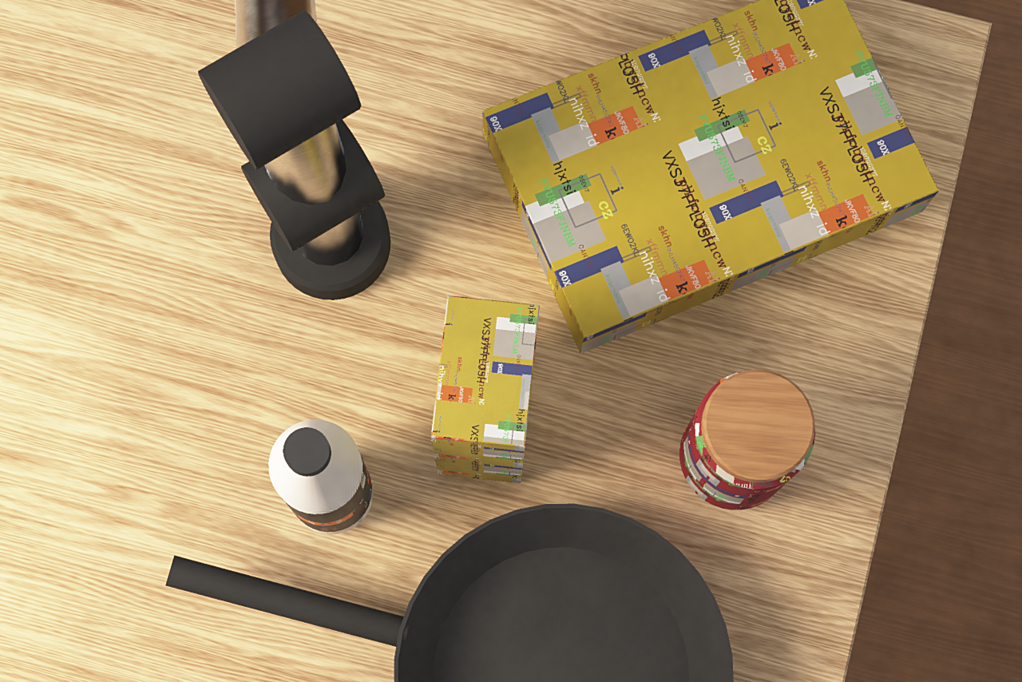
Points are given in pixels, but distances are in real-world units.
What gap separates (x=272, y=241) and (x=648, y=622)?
15.61 inches

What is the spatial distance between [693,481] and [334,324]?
29.6cm

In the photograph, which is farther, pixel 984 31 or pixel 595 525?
pixel 984 31

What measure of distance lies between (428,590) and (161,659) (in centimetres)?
20.4

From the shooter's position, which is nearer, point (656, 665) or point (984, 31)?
point (656, 665)

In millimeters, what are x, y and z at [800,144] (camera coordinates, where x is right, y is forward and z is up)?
(216, 1369, 146)

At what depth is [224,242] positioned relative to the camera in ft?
4.608

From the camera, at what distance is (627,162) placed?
1364 millimetres

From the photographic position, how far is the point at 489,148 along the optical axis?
1.419m

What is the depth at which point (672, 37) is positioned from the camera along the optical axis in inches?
54.60

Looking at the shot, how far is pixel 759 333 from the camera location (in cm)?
139.3

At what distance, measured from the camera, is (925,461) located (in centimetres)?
207.9

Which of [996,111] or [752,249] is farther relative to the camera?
[996,111]

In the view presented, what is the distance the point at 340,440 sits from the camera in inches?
47.94

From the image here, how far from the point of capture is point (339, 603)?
4.249ft

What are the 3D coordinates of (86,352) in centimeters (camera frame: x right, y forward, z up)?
(-32.1, 138.4, -0.9)

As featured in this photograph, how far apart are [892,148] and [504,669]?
0.481m
